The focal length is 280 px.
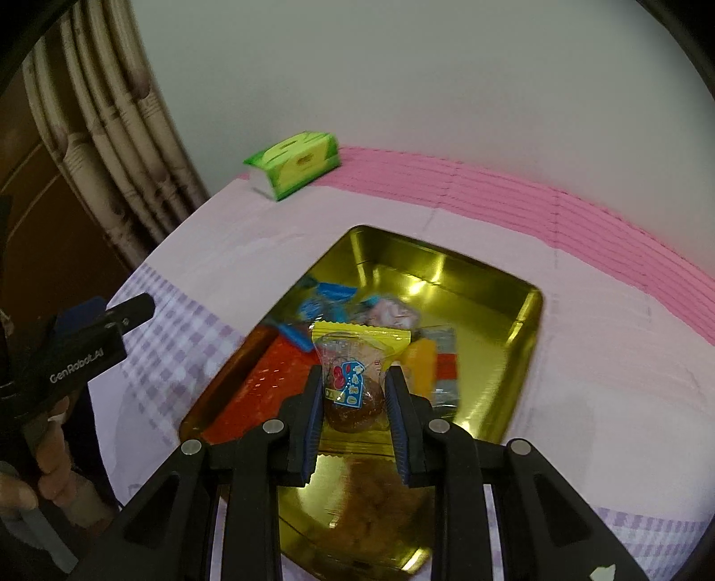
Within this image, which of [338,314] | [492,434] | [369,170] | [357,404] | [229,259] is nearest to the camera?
[357,404]

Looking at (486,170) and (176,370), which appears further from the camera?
(486,170)

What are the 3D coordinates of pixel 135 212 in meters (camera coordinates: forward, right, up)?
(0.696, -0.771, 0.325)

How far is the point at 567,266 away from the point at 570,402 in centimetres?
15.2

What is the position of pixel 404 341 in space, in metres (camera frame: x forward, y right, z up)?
(0.114, 0.020, -0.015)

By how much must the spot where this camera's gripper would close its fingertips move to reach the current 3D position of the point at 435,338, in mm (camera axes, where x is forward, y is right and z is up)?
(49, 52, 14)

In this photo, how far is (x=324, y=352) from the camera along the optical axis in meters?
0.112

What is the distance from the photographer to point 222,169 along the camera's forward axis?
75.2 cm

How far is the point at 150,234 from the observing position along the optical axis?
0.783 meters

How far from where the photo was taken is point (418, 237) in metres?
0.293

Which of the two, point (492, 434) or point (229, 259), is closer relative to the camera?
point (492, 434)

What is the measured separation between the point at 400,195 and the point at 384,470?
1.069 feet

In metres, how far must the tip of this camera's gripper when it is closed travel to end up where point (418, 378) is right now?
0.046

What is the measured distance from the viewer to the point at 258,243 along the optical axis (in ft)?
1.100

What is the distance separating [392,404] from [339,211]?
30.0 centimetres

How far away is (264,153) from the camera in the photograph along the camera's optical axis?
38.1 cm

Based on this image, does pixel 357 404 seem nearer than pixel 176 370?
Yes

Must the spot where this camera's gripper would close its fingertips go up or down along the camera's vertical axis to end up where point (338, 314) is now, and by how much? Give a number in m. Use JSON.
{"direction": "up", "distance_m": 0.029}

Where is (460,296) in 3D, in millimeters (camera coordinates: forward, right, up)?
(237, 94, 7)

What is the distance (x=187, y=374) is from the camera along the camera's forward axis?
0.233 meters

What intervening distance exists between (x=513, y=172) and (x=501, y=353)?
1.003ft

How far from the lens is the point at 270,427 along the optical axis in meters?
0.076

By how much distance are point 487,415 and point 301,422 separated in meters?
0.152

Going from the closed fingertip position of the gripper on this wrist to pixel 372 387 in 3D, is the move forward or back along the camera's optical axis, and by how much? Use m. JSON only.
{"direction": "back", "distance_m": 0.023}

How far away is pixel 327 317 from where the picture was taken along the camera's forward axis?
0.669 ft

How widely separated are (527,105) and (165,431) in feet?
1.894

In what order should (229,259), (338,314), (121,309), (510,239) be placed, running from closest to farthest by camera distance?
1. (121,309)
2. (338,314)
3. (510,239)
4. (229,259)
